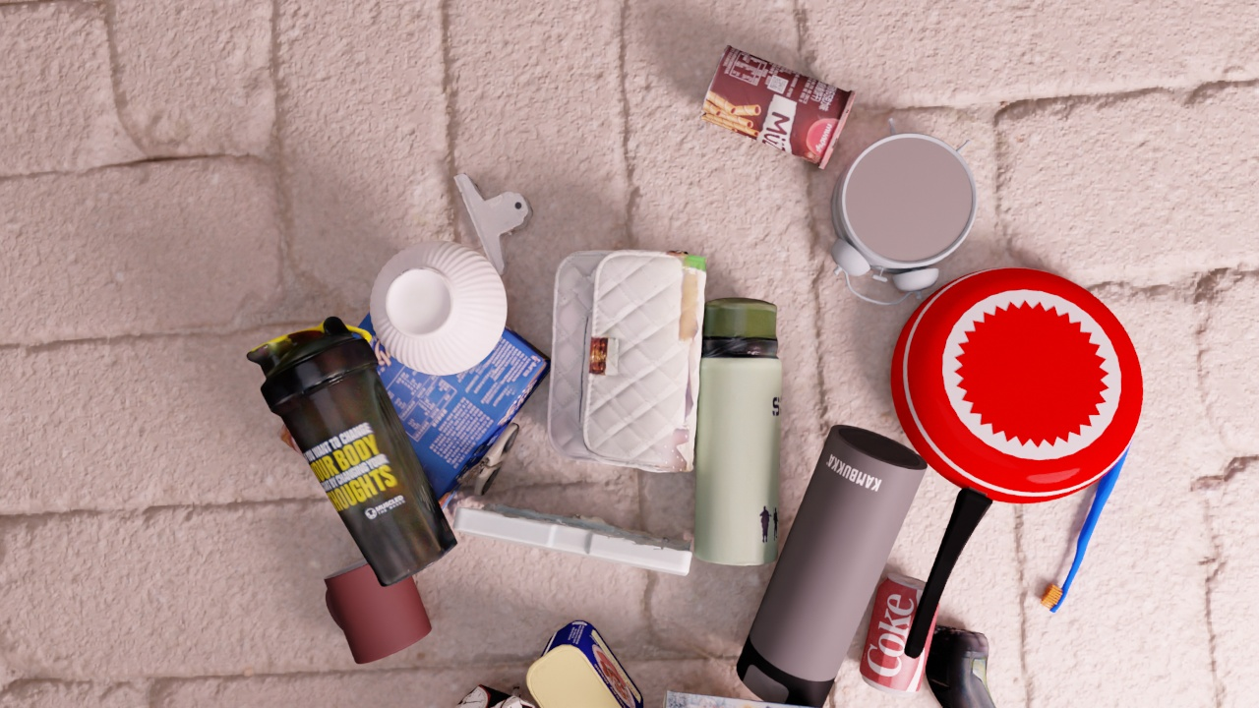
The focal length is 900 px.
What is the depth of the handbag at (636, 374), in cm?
79.7
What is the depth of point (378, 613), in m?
0.80
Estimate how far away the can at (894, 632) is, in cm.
80.4
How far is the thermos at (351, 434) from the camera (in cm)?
75.3
